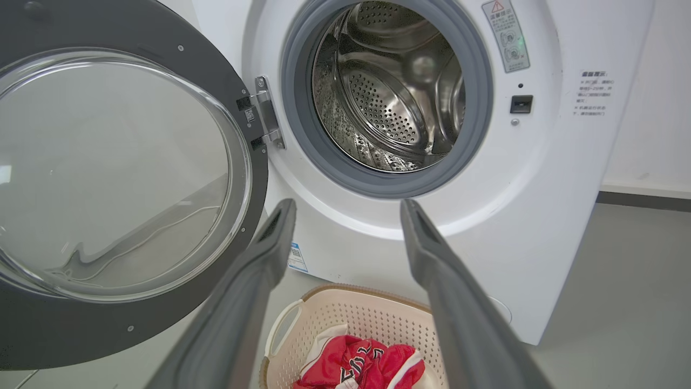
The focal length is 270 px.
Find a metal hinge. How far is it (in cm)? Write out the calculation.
Pixel: (260, 100)
Opposite edges: (255, 77), (273, 142)
Size in the image = √((273 - 255)² + (142 - 77)²) = 67 px
True size ≈ 12.2 cm
Depth = focal length · true size / size in the image = 270 · 12.2 / 67 = 49.2 cm
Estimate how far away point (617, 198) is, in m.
0.800
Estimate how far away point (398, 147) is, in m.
0.811
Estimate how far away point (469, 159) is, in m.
0.390
